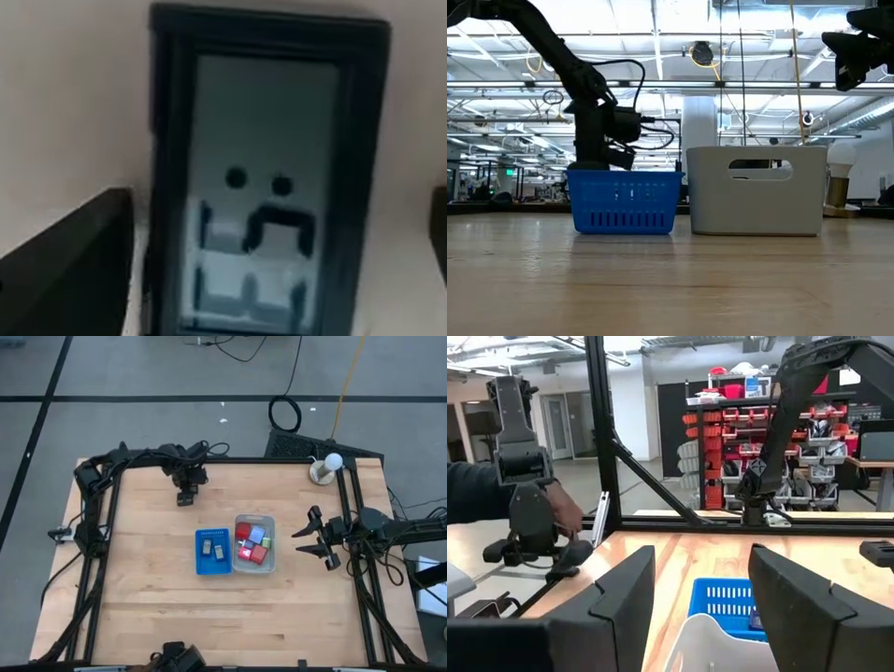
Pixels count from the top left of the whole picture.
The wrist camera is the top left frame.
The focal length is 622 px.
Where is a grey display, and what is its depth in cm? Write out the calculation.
Pixel: (264, 193)
Opposite edges: (154, 185), (367, 203)
Apparent size = sqrt((367 - 154)^2 + (203 - 185)^2) = 214 px
Actual size ≈ 3.4 cm
Depth = focal length * actual size / apparent size = 622 * 3.4 / 214 = 9.9 cm
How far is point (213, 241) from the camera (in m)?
0.099
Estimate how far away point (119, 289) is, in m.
0.095
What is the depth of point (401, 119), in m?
0.101
